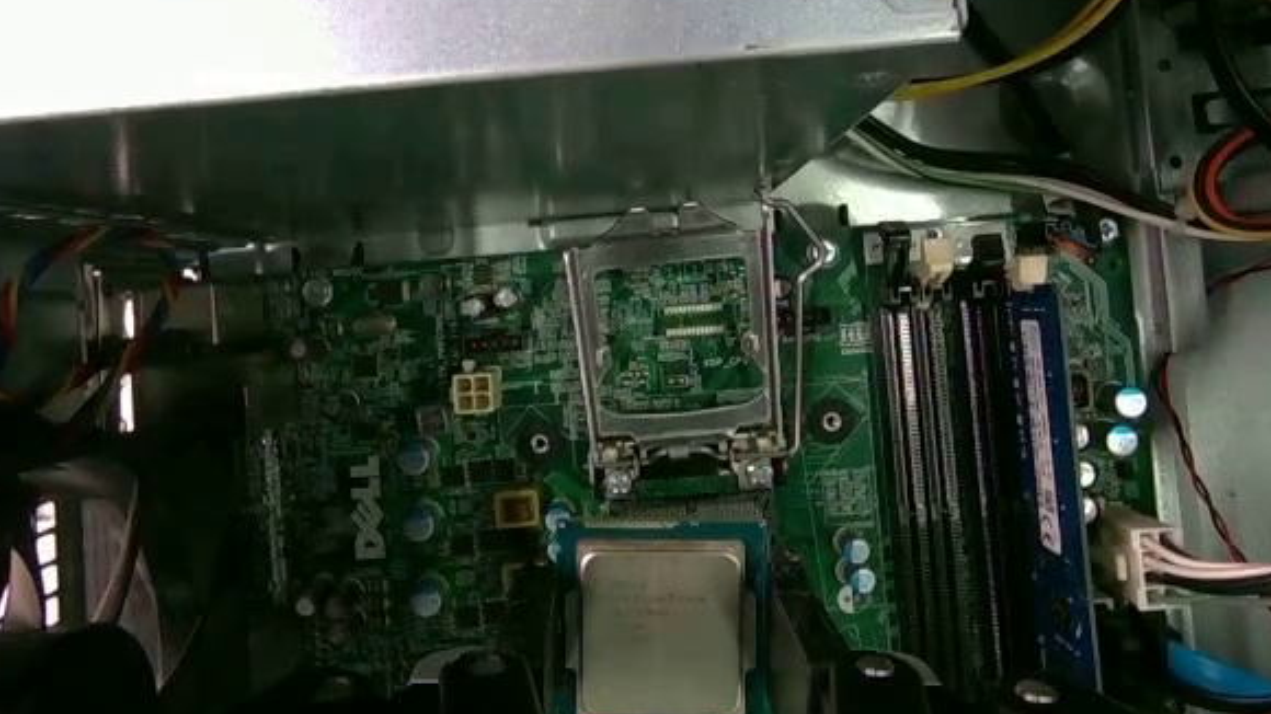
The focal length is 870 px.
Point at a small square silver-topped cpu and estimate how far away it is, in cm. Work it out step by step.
Pixel: (665, 658)
Edges: (579, 630), (743, 630)
Apparent span = 743 − 579 = 164 px
Physical span ≈ 2.8 cm
Depth = focal length × physical span / apparent span = 870 × 2.8 / 164 = 14.9 cm
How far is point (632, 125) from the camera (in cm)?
11.5
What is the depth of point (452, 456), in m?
0.225
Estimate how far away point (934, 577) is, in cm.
21.7
